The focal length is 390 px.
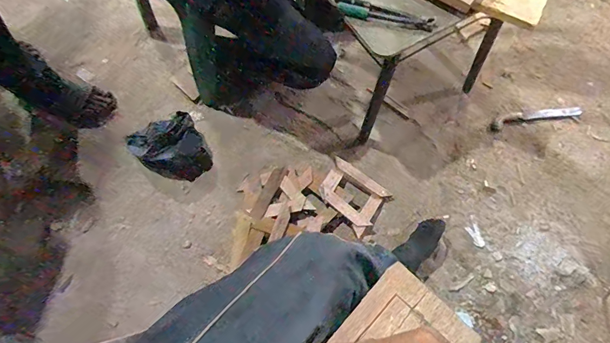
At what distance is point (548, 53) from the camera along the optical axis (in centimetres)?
140.4

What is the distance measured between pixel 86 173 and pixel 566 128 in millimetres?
1484

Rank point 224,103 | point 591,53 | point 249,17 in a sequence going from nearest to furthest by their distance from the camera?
point 249,17 < point 224,103 < point 591,53

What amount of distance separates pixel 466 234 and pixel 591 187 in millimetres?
456

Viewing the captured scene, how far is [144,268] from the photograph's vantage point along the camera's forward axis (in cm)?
105.9

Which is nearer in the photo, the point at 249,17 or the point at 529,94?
the point at 249,17

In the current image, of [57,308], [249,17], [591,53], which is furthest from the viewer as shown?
[591,53]

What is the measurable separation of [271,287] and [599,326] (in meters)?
0.971

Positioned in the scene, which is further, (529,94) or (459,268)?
(529,94)

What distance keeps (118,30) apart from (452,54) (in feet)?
3.818

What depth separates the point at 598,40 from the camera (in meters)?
1.438

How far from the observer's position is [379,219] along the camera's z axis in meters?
1.110

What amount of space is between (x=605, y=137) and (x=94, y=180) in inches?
62.68

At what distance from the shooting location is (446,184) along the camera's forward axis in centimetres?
116.4

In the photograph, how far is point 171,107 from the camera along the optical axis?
1307 millimetres

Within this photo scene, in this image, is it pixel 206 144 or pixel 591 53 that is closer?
pixel 206 144

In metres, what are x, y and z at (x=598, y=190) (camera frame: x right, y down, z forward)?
(0.913, 0.060, 1.191)

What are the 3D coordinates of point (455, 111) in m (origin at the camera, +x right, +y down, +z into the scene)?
(0.492, -0.196, 1.272)

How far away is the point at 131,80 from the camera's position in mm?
1397

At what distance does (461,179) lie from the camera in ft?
3.849

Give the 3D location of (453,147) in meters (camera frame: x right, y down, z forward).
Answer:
(0.458, -0.072, 1.196)

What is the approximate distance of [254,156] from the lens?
1.181 metres

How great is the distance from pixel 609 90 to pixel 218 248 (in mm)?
1414
